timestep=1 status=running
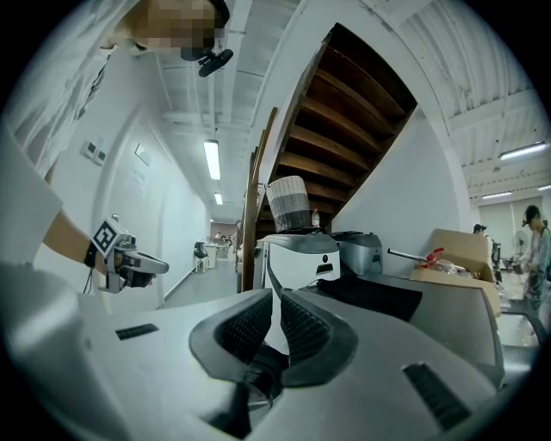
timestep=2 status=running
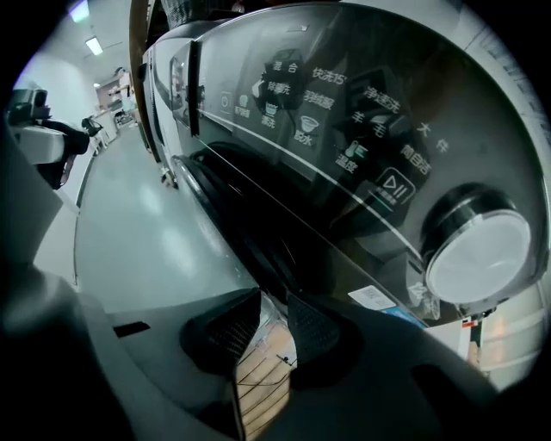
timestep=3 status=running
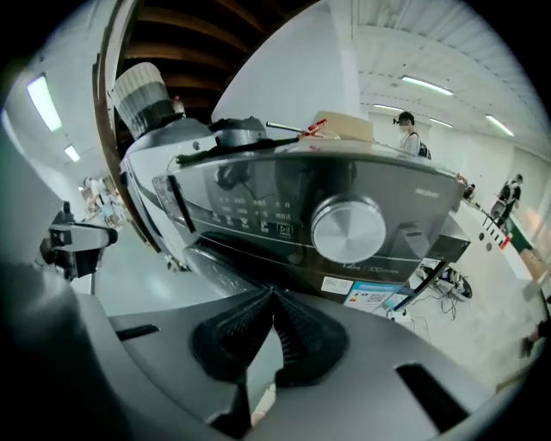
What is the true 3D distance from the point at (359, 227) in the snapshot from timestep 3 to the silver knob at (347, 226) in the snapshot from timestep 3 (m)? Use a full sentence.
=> The real-world distance between the point at (359, 227) in the snapshot from timestep 3 and the silver knob at (347, 226) in the snapshot from timestep 3 is approximately 0.01m.
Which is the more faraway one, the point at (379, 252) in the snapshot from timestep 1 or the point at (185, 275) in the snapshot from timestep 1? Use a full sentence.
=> Looking at the point at (379, 252) in the snapshot from timestep 1 and the point at (185, 275) in the snapshot from timestep 1, the one further back is the point at (185, 275) in the snapshot from timestep 1.
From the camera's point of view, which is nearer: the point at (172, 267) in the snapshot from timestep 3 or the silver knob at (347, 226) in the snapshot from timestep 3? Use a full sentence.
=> Between the point at (172, 267) in the snapshot from timestep 3 and the silver knob at (347, 226) in the snapshot from timestep 3, the lens is nearest to the silver knob at (347, 226) in the snapshot from timestep 3.
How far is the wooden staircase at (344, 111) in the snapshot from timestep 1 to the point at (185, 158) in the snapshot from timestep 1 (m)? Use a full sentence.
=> A string stretched from the wooden staircase at (344, 111) in the snapshot from timestep 1 to the point at (185, 158) in the snapshot from timestep 1 would measure 2.65m.
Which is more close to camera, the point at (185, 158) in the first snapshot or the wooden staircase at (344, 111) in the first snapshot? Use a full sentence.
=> Measured from the camera, the closer of the point at (185, 158) in the first snapshot and the wooden staircase at (344, 111) in the first snapshot is the wooden staircase at (344, 111) in the first snapshot.
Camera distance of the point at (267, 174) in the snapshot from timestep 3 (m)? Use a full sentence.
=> The camera is separated from the point at (267, 174) in the snapshot from timestep 3 by 0.12m.
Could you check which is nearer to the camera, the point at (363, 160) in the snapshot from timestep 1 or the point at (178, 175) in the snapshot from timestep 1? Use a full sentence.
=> Of the two, the point at (363, 160) in the snapshot from timestep 1 and the point at (178, 175) in the snapshot from timestep 1, the one nearest the camera is the point at (363, 160) in the snapshot from timestep 1.
